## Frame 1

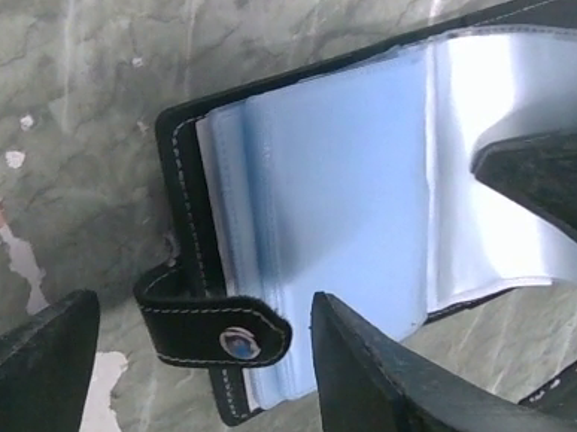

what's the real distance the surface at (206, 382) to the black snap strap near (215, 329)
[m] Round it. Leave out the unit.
0.06
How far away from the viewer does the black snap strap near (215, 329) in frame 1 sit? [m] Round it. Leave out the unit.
0.13
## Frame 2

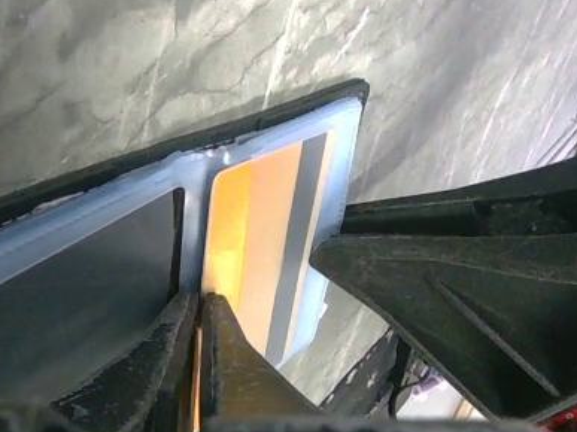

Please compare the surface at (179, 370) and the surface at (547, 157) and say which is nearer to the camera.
surface at (179, 370)
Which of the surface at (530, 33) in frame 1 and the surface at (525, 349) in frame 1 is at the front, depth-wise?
surface at (530, 33) in frame 1
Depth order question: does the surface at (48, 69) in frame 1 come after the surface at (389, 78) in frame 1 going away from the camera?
no
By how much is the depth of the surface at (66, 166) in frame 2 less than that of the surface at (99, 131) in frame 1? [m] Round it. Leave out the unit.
0.03
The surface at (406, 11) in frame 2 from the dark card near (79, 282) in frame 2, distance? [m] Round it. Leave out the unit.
0.14
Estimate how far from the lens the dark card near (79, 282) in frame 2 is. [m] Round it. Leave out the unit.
0.11
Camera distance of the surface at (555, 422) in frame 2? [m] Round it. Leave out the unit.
0.18
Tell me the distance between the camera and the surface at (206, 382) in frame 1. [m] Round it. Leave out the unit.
0.18
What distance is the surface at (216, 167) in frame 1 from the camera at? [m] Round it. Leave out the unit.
0.14
